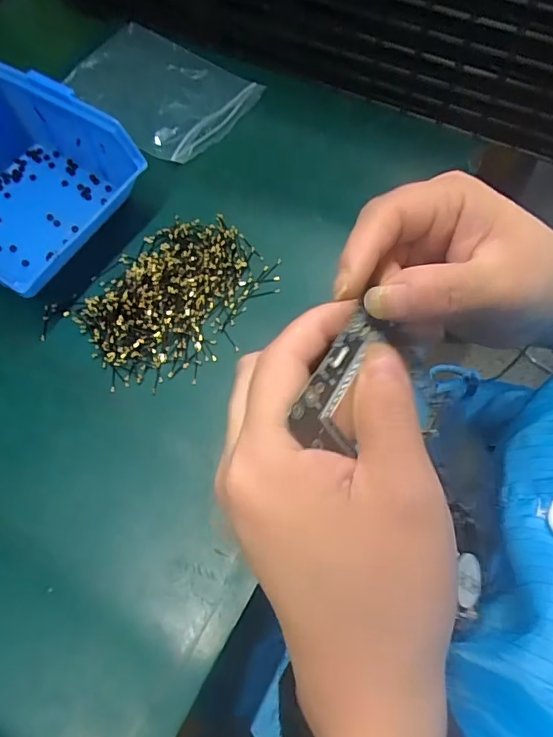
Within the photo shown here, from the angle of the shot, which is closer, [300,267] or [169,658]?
[169,658]

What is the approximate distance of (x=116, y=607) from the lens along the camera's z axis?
25.9 cm

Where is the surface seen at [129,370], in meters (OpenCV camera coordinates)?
(-0.094, 0.001, 0.309)

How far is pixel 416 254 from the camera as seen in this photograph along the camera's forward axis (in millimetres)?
187

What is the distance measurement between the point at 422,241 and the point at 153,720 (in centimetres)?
25.2

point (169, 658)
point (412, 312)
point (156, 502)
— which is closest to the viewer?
point (412, 312)

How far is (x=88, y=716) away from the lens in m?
0.240

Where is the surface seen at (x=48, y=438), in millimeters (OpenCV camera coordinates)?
(-137, 42, 291)

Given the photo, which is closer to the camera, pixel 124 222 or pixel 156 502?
pixel 156 502

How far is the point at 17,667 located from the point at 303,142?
38.5 centimetres

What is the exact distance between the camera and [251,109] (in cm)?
36.9

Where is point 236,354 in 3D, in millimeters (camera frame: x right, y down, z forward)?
(-26, -9, 313)

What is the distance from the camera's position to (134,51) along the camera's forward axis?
415 millimetres

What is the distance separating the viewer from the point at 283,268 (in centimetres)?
33.2

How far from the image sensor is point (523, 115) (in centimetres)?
33.7

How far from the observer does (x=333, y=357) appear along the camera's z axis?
0.154 metres

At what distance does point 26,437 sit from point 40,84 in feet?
0.764

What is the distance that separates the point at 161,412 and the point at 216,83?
0.275 m

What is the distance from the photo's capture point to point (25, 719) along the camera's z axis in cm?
24.2

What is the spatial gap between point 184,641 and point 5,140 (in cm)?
37.0

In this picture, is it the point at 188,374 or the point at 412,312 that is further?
the point at 188,374

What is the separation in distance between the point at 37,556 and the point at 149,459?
0.079 m

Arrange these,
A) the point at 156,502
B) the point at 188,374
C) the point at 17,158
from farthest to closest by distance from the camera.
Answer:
the point at 17,158
the point at 188,374
the point at 156,502
